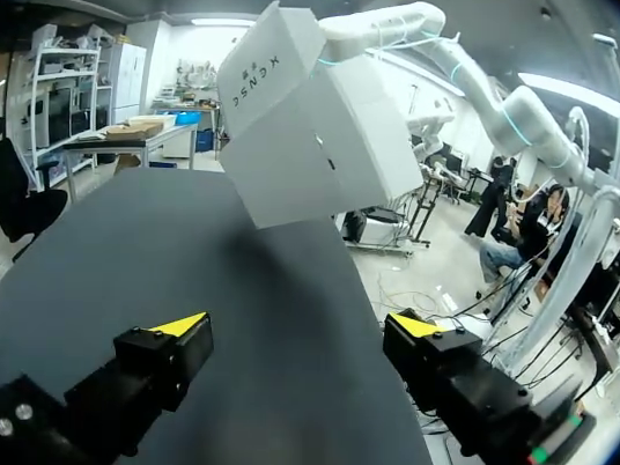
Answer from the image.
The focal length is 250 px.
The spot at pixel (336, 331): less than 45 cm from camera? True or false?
true

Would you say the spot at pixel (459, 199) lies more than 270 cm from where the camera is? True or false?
true

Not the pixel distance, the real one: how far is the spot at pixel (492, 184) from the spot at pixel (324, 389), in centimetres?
335.2 cm

